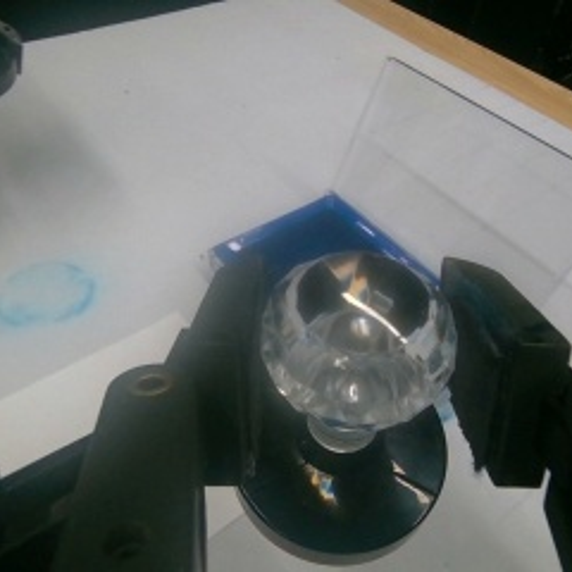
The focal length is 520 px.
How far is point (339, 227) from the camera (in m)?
0.29
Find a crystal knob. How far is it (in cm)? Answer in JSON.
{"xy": [358, 330], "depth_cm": 8.3}
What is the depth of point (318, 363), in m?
0.08
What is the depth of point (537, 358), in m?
0.07
